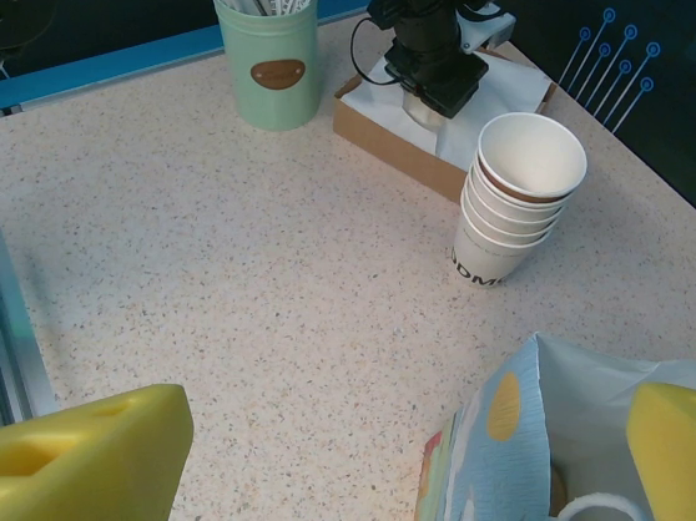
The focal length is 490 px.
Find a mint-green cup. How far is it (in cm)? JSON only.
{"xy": [277, 72], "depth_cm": 53.0}
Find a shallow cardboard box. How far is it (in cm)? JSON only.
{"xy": [389, 138], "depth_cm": 56.0}
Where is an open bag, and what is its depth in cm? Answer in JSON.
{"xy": [499, 451], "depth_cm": 20.6}
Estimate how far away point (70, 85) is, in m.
0.61
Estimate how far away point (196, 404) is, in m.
0.42
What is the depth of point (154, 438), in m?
0.08
